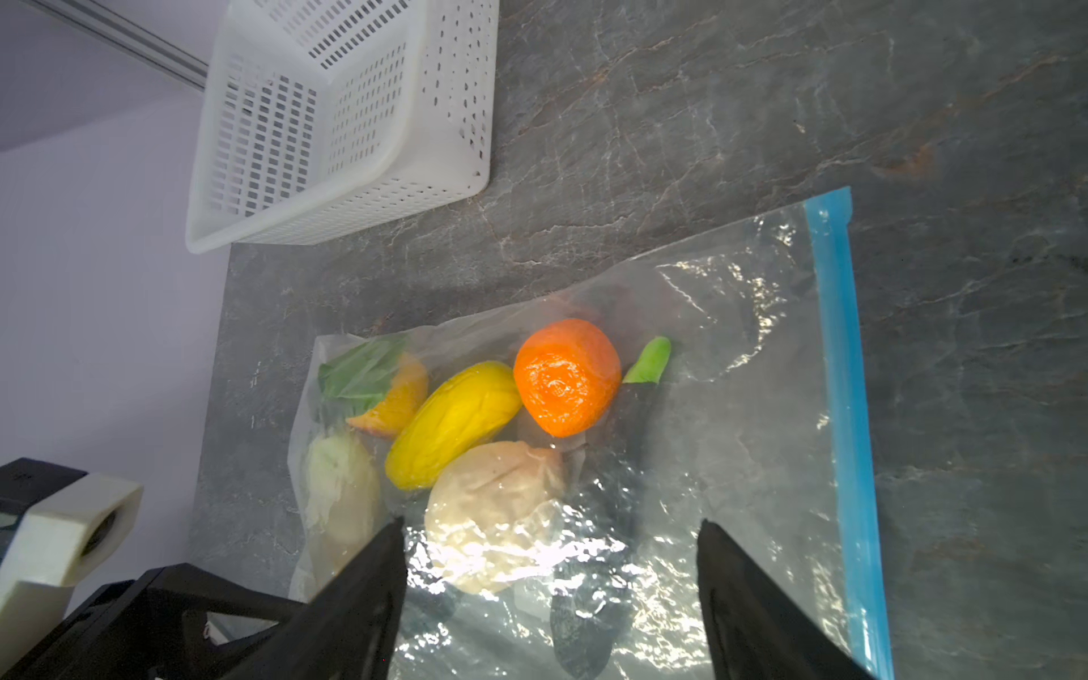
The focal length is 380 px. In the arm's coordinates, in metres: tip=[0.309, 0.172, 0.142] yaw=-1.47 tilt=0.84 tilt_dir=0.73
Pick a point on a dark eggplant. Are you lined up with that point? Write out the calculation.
Dark eggplant: pixel (591, 605)
Where the gripper would land if lowered vertically: (681, 468)
Offset right in the picture ≈ -0.056 m
Offset up in the picture ≈ -0.076 m
Picture right, in the arm's axes = (cos(yaw), sin(yaw)) = (cos(-1.47), sin(-1.47)) = (0.101, -0.995)
Picture up, in the arm's axes = (-sin(yaw), cos(yaw)) = (0.995, 0.101)
Move = offset right * picture right + offset up * picture up = -0.056 * (0.101, -0.995) + (-0.076) * (0.995, 0.101) = (-0.081, 0.048) m
Target = tip + move = (0.309, 0.172) + (-0.081, 0.048) = (0.228, 0.220) m
Distance to move = sqrt((-0.081)^2 + 0.048^2) = 0.094 m
Lined up (within 0.02 m)? 0.094 >= 0.02, so no
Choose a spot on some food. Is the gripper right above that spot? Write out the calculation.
Food: pixel (568, 360)
Where the gripper would land if lowered vertically: (681, 468)
Offset right in the picture ≈ -0.042 m
Offset up in the picture ≈ 0.052 m
Picture right, in the arm's axes = (cos(yaw), sin(yaw)) = (cos(-1.47), sin(-1.47)) = (0.101, -0.995)
Picture up, in the arm's axes = (-sin(yaw), cos(yaw)) = (0.995, 0.101)
Move = offset right * picture right + offset up * picture up = -0.042 * (0.101, -0.995) + 0.052 * (0.995, 0.101) = (0.047, 0.047) m
Target = tip + move = (0.309, 0.172) + (0.047, 0.047) = (0.356, 0.219) m
Distance to move = sqrt(0.047^2 + 0.047^2) = 0.066 m
Lined up (within 0.02 m)? 0.066 >= 0.02, so no
